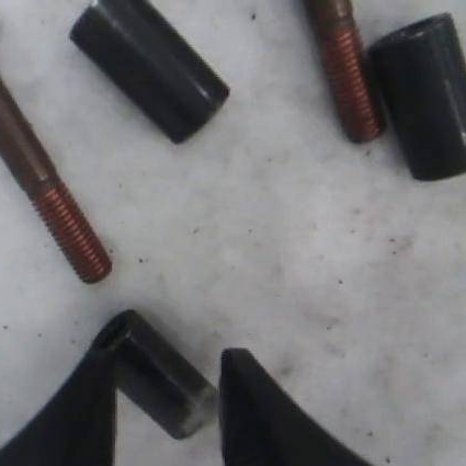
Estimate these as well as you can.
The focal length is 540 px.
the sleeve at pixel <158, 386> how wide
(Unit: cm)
I'd put it at 1.7 cm.
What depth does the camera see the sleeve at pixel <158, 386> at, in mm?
138 mm from the camera.
